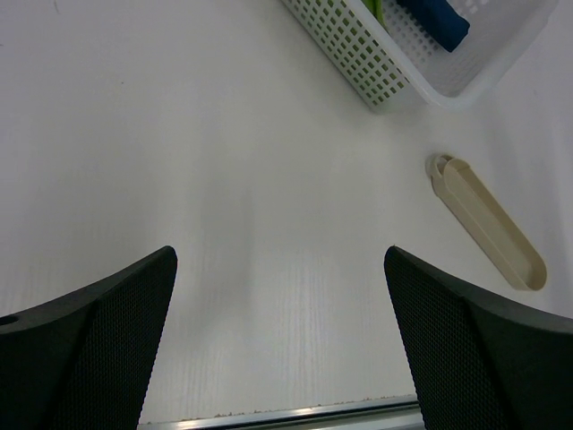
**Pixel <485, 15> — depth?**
41.7 cm

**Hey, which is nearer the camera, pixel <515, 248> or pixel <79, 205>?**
Pixel <79, 205>

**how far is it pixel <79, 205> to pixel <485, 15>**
48.5 cm

